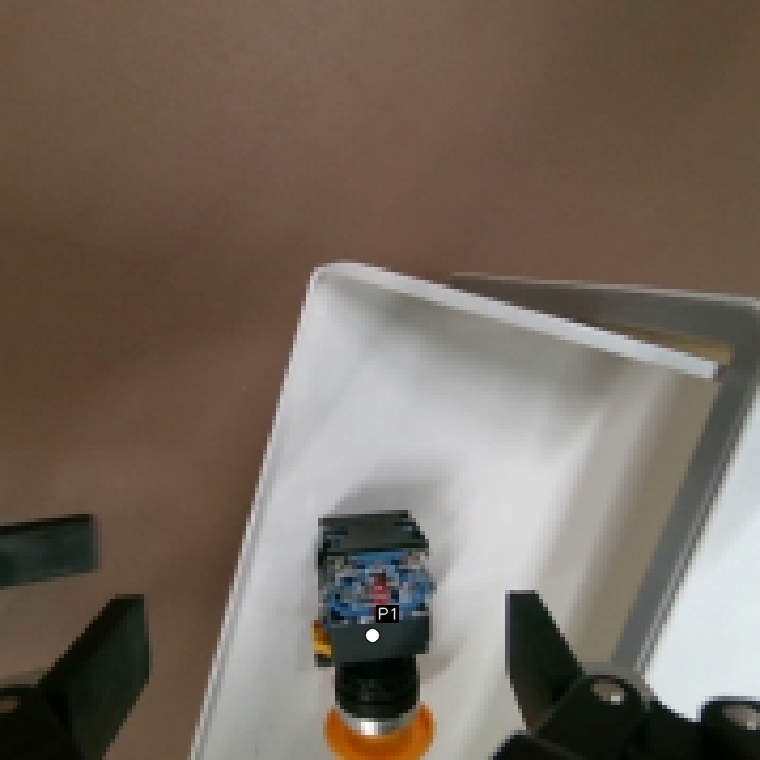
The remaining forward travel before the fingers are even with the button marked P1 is 3.8 centimetres.
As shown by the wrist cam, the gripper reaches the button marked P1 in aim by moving down.
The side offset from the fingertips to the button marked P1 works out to 1.3 centimetres right.
